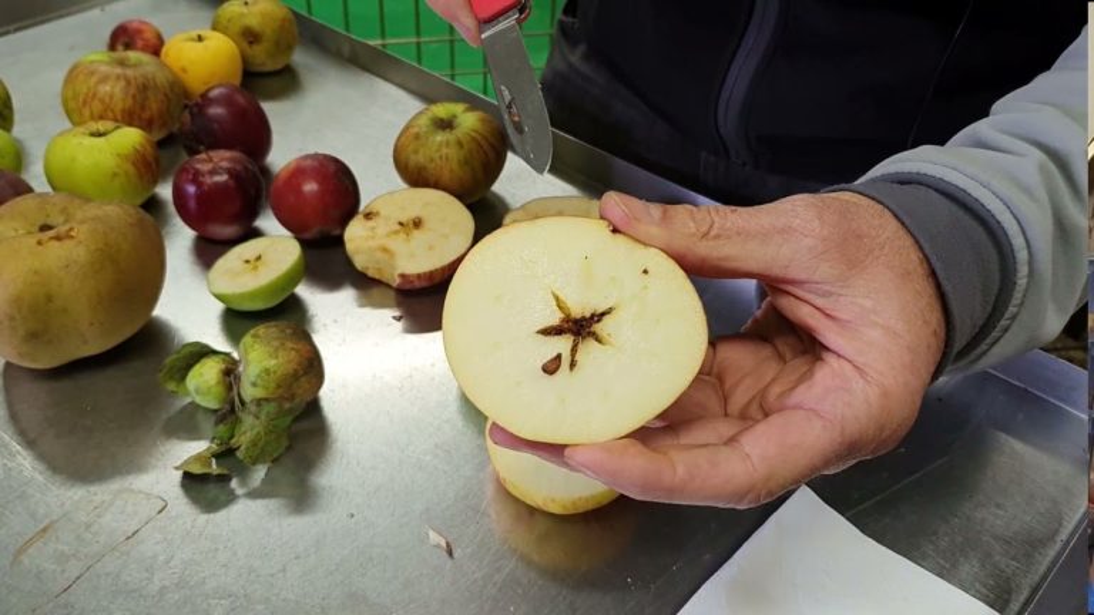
[request] Compared to 46 millimetres, is the red apple located at (x=218, y=194) wider?
[reply] yep
[request] Depth to the whole apple located at (x=124, y=91), please. Use millimetres.
[reply] That's 1007 millimetres.
[request] How long is the whole apple located at (x=124, y=91) please? Use millimetres.
[reply] Around 84 millimetres long.
